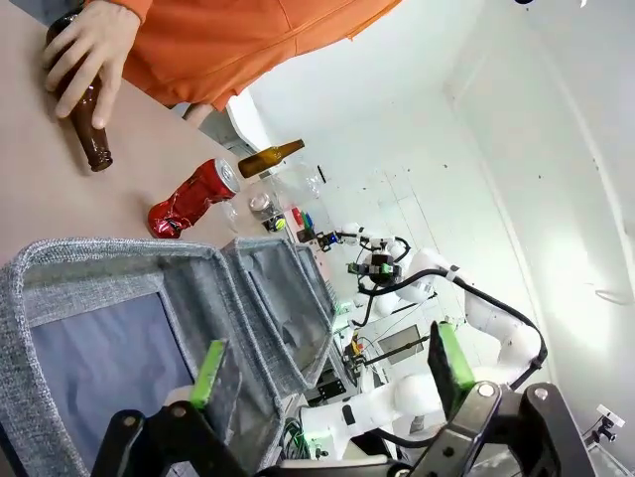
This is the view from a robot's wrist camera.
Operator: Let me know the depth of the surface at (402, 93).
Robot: It's 127.9 in away.
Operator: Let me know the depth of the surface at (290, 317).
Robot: It's 27.9 in away.
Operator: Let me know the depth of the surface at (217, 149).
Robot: It's 32.7 in away.
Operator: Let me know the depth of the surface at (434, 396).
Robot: It's 32.0 in away.
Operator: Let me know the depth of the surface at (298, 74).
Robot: It's 90.0 in away.
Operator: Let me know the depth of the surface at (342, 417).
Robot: It's 35.2 in away.
